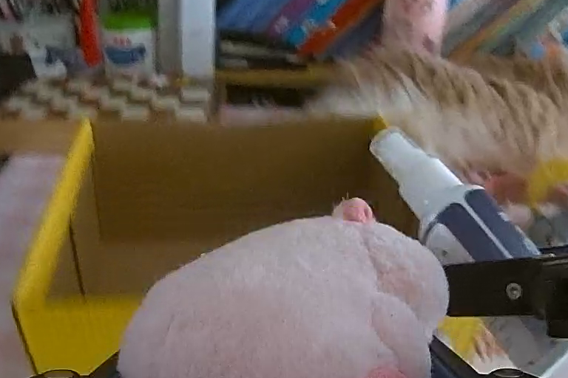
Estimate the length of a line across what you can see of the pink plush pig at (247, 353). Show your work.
True size ~ 6.5 cm
Opposite edges: (119, 363), (428, 341)
Size in the image = sqrt((428 - 119)**2 + (363 - 341)**2) = 310 px
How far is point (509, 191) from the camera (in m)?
0.591
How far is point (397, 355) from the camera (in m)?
0.107
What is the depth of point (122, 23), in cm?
75.9
